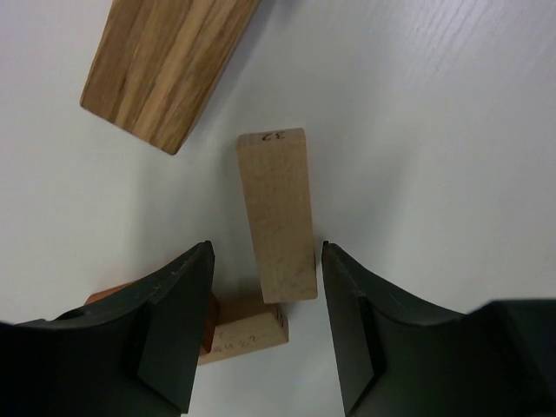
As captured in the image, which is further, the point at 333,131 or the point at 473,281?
the point at 473,281

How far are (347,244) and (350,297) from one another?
0.200ft

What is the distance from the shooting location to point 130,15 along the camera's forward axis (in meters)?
0.085

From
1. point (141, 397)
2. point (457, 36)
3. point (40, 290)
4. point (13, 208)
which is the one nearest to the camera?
point (141, 397)

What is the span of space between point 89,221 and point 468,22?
163mm

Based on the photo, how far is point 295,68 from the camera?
11.7cm

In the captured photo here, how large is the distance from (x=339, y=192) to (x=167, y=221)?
7.4 centimetres

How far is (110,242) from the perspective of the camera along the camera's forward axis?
153 mm

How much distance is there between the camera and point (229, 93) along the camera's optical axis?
121 millimetres

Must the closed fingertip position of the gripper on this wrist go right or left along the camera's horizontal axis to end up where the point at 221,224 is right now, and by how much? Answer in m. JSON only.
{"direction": "left", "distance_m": 0.019}

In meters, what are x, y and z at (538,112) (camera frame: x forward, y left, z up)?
(0.124, -0.095, 0.036)

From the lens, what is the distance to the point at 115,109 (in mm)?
96

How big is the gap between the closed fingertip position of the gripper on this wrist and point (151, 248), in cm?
5.2

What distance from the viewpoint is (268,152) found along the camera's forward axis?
0.388ft

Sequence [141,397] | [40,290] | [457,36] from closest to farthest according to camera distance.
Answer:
[141,397]
[457,36]
[40,290]

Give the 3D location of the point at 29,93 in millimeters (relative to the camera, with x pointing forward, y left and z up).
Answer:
(121, 90, 41)

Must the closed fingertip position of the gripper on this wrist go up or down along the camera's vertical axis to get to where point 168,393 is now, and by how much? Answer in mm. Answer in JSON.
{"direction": "down", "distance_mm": 33}

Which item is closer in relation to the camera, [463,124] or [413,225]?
[463,124]

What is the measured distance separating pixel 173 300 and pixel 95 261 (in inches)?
3.22

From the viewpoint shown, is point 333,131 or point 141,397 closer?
point 141,397

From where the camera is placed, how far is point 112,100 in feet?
0.310

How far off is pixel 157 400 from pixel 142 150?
0.087 meters

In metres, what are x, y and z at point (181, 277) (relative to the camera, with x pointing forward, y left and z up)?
(0.106, 0.031, -0.021)

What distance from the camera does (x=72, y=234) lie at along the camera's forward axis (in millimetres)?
151

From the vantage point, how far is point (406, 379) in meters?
0.058

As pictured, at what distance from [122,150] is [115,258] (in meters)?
0.055

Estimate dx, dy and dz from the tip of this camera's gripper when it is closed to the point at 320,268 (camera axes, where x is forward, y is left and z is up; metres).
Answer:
(0.010, -0.025, -0.009)
